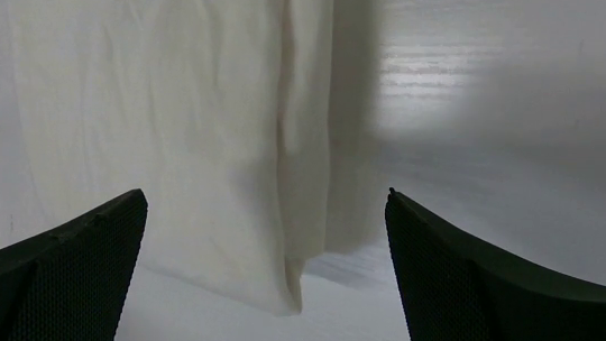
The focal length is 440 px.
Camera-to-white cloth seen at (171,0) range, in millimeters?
204 mm
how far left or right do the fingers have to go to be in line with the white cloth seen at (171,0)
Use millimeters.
left 46 mm
